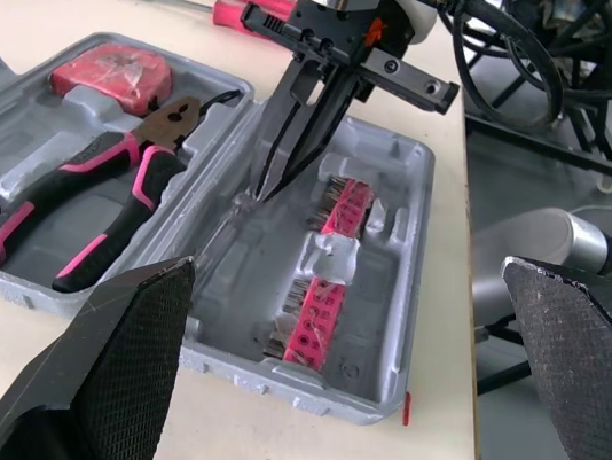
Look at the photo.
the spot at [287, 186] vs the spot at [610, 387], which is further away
spot at [287, 186]
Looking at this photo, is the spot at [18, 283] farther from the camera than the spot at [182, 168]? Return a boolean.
False
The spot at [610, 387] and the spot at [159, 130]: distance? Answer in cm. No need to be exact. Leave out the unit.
23
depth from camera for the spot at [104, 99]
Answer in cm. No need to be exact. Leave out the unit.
25
